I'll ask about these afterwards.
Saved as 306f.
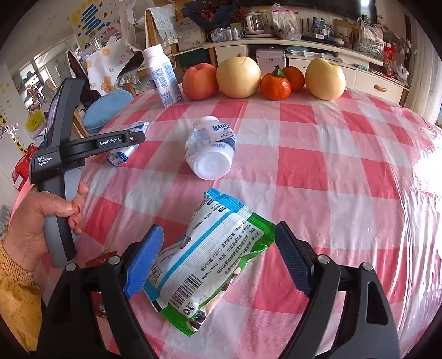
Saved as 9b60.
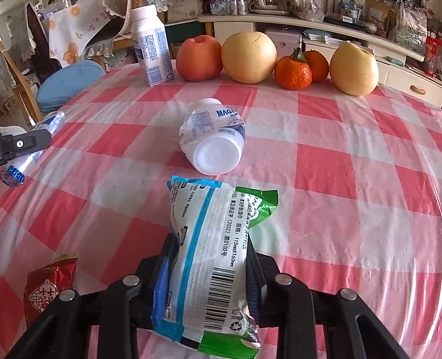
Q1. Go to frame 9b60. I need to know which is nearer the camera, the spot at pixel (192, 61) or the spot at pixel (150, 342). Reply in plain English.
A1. The spot at pixel (150, 342).

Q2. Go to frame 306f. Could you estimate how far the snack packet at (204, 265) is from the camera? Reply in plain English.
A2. It's about 10.1 cm away.

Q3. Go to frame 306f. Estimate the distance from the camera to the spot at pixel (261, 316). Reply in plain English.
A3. The depth is 9.3 cm.

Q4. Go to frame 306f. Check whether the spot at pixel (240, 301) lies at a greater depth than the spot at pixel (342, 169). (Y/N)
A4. N

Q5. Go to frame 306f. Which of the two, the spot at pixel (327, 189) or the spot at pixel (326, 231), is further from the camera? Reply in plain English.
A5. The spot at pixel (327, 189) is the more distant one.

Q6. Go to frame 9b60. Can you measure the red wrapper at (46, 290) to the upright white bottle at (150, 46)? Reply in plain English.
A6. Straight line: 32.9 cm.

